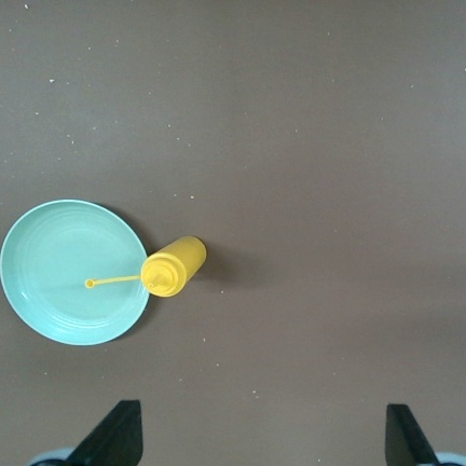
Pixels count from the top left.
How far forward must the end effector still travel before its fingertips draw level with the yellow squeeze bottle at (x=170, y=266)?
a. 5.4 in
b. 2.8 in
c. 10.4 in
c
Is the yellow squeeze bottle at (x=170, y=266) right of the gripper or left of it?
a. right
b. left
b
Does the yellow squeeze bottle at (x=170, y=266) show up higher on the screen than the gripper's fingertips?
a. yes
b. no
a
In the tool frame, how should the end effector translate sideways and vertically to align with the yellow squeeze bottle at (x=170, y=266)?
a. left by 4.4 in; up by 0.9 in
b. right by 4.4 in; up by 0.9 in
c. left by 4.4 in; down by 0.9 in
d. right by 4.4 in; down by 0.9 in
a
